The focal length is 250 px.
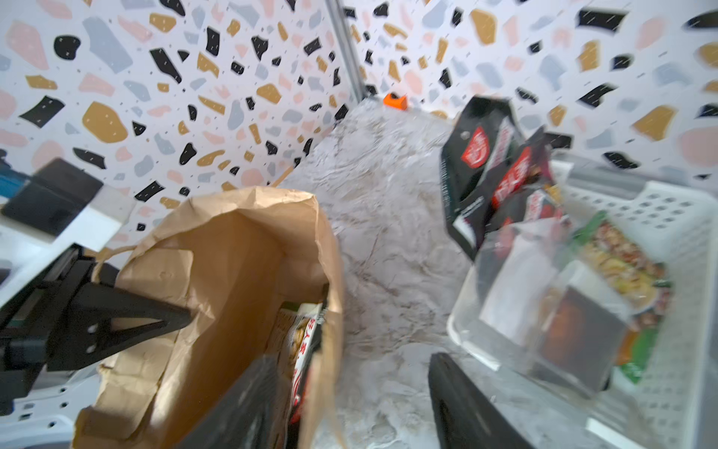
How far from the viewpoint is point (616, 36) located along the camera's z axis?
0.34 meters

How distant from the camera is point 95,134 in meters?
0.45

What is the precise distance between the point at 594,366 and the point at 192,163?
2.474ft

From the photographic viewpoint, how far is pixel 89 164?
1.531 feet

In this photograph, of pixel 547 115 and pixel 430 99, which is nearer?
pixel 547 115

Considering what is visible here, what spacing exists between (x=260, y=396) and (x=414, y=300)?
0.38 meters

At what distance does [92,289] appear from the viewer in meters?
0.18

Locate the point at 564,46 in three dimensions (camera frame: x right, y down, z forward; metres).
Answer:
(0.324, -0.252, 0.384)

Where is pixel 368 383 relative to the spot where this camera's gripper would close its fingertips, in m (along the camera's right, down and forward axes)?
(0.022, 0.179, 0.291)

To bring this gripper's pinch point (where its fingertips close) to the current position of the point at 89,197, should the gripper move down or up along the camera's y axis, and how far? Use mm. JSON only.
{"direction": "up", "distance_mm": 65}

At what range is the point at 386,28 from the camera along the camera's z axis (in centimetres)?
57.9

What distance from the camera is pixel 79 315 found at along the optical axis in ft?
0.57

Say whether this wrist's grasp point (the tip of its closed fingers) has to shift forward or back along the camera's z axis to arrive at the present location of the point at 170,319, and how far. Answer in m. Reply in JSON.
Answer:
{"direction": "forward", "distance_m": 0.121}

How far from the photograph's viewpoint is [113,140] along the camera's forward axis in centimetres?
47.4

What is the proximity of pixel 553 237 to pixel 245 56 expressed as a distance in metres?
0.65

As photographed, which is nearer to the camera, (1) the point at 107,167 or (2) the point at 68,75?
(2) the point at 68,75

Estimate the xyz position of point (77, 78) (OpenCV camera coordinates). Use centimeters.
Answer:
(-45.5, -22.2, 41.2)

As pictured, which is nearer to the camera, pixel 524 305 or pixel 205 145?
pixel 524 305

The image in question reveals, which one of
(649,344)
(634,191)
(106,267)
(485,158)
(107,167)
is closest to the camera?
(106,267)

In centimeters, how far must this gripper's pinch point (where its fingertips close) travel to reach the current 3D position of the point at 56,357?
20.9

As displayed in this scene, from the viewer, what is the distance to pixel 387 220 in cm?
52.0

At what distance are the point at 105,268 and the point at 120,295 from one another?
30mm

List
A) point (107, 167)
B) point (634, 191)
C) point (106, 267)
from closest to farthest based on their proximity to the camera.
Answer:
1. point (106, 267)
2. point (634, 191)
3. point (107, 167)

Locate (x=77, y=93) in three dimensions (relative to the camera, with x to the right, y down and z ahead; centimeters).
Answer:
(-46.2, -20.3, 42.0)

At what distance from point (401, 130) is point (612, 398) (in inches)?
22.41

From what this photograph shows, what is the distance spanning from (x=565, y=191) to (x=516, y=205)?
19.1cm

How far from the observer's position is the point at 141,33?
437 mm
